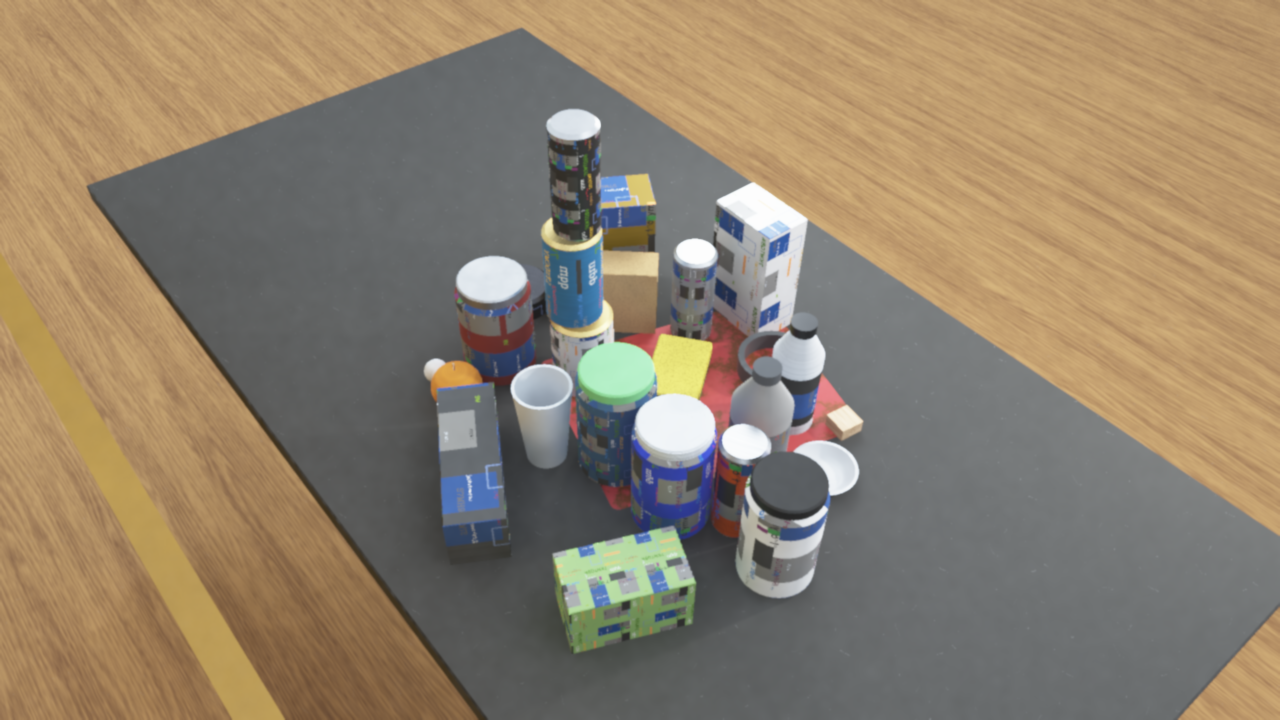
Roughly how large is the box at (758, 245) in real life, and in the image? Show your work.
Actual size ≈ 18.4 cm
Edges: (751, 334), (763, 190)
Size in pixels = √((763 - 751)² + (334 - 190)²) = 144 px
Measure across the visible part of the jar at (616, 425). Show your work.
Actual size ≈ 16.4 cm
Edges: (616, 343), (616, 486)
Size in pixels = 486 - 343 = 143 px
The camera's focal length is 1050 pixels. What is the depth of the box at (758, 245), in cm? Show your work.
Distance from the camera = focal length · actual size / size in pixels = 1050 · 18.4 / 144 = 134.2 cm
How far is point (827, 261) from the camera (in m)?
1.462
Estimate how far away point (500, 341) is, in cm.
122.6
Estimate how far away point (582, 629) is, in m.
1.005
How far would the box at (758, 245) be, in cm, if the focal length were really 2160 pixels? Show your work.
Distance from the camera = focal length · actual size / size in pixels = 2160 · 18.4 / 144 = 276.0 cm
